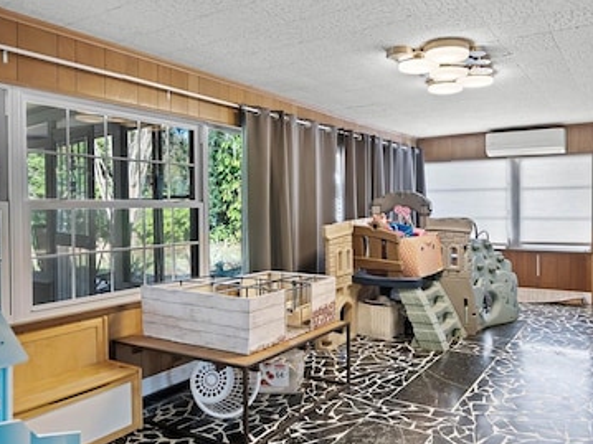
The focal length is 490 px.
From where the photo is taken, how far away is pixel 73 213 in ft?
10.8

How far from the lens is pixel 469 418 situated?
2907mm

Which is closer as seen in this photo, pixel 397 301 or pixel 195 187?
pixel 195 187

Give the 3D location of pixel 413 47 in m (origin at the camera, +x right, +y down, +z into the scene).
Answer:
(0.76, -1.12, 3.08)

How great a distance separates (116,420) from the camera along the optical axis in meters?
2.99

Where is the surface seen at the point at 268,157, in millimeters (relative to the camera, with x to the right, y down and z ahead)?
(-221, -555, 4298)

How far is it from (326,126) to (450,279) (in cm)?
206

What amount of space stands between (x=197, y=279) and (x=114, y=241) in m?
0.60

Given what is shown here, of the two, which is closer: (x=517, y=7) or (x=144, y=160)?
(x=517, y=7)

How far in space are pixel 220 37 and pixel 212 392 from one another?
2.24m

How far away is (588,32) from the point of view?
2745mm

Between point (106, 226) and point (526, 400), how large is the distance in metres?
3.01

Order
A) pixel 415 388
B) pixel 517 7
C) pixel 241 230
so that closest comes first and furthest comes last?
pixel 517 7 < pixel 415 388 < pixel 241 230

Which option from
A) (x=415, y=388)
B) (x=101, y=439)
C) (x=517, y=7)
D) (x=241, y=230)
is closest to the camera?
(x=517, y=7)

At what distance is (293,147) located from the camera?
464 cm

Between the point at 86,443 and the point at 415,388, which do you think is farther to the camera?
the point at 415,388

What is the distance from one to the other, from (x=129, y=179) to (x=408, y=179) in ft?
13.6

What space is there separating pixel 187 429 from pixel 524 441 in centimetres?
194

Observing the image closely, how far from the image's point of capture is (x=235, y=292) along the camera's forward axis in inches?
134

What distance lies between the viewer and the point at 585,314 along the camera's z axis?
5198mm

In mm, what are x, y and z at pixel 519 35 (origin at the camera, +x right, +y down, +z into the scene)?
(1360, -1137, 2843)

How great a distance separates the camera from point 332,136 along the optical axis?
528cm

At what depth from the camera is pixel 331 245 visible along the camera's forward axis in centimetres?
451
